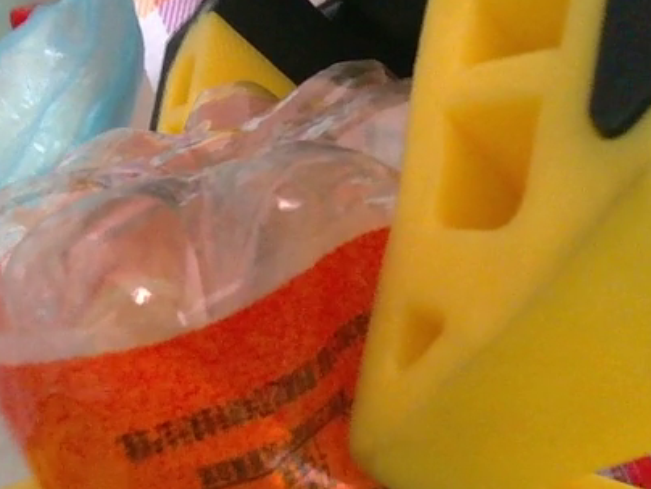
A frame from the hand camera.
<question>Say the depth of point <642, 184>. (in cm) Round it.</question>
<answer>4</answer>
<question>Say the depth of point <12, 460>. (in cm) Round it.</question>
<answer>48</answer>
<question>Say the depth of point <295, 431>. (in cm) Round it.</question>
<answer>5</answer>
